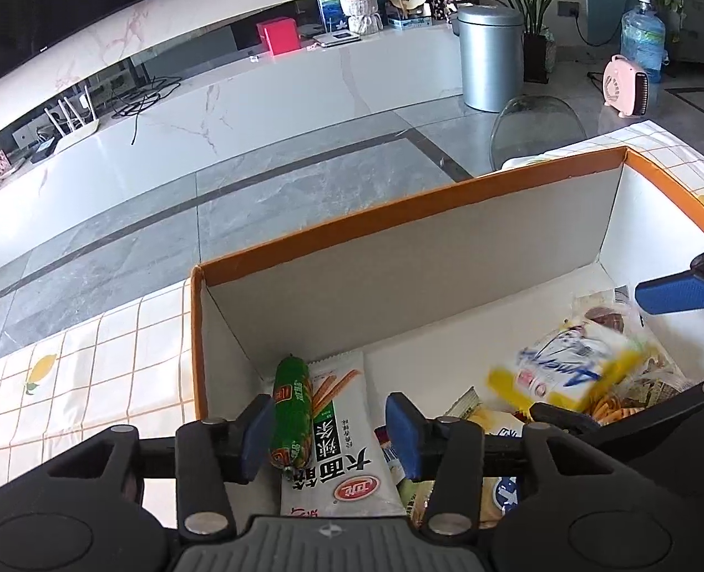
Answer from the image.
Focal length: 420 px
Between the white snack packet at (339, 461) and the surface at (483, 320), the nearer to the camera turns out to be the white snack packet at (339, 461).
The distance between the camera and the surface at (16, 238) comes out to 1244 millimetres.
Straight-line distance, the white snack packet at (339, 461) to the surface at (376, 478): 22 millimetres.
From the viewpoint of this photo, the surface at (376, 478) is 184 millimetres away.
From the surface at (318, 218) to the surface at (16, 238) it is 1245 millimetres.
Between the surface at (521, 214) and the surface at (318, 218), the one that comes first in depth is the surface at (521, 214).
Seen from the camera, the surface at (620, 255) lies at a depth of 271 millimetres.
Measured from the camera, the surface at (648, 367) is 189 millimetres away.
